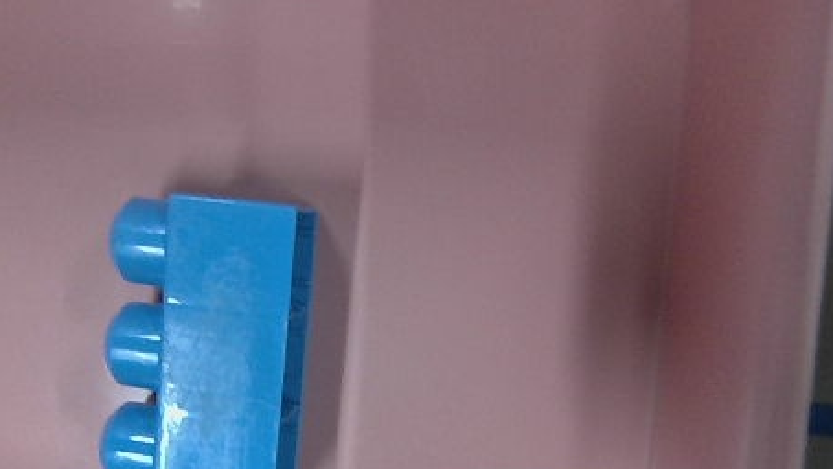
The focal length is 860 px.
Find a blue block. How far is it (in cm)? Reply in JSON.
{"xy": [217, 348], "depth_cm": 25.1}
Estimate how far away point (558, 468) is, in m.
0.28
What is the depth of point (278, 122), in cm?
27.5
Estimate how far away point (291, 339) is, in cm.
25.7
